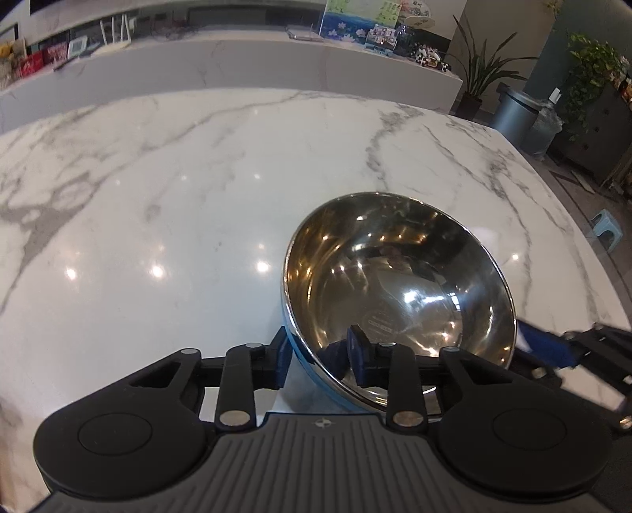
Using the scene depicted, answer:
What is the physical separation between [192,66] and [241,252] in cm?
127.4

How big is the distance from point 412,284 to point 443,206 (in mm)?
166

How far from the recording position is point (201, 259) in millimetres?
206

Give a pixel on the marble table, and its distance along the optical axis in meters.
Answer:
(157, 197), 0.233 meters

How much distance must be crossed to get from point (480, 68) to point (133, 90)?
1.831 m

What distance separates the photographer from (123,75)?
90.2cm

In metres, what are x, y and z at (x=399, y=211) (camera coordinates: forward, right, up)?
(0.176, 0.048, 0.032)

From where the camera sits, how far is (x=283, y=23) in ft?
3.733

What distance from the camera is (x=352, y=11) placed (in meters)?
1.080

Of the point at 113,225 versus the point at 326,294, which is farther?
the point at 113,225

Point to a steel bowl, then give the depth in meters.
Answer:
(399,292), 0.176 meters

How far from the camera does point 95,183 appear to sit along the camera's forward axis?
0.229m

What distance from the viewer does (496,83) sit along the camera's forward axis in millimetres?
1489

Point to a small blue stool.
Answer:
(604,222)

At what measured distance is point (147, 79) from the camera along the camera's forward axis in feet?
3.175

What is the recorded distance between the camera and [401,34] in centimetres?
115.4

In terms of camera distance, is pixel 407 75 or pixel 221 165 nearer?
pixel 221 165

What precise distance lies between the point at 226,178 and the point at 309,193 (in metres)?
0.081

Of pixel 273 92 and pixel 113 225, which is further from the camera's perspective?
pixel 273 92

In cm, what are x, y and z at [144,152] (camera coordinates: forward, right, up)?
(26.7, -19.5, 12.2)
